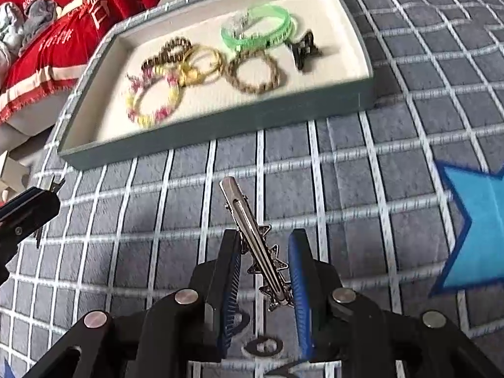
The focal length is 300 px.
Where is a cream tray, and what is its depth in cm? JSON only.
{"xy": [337, 82], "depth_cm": 18.8}
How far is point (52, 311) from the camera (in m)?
0.196
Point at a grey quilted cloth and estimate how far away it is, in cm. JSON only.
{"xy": [483, 60], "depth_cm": 20.4}
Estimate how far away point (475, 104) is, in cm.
18.6
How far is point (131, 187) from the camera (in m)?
0.240
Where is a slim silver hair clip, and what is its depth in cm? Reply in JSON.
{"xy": [269, 266], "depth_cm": 12.4}
